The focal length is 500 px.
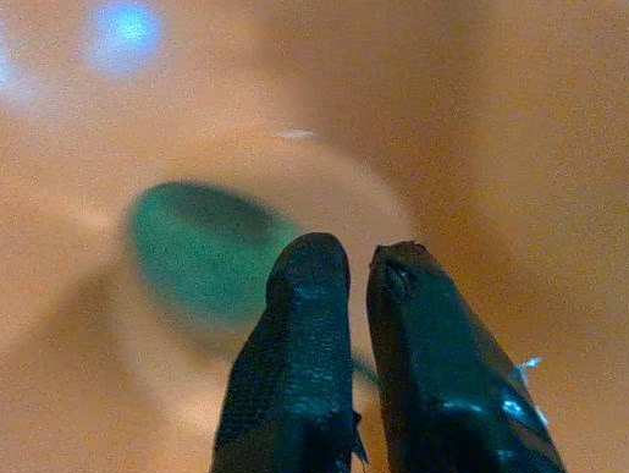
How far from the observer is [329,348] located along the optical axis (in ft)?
0.22

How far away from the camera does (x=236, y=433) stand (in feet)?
0.20

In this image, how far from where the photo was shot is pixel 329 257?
83 mm

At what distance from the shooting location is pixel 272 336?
68mm

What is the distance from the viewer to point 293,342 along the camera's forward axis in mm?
66

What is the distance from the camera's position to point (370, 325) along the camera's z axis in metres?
0.09
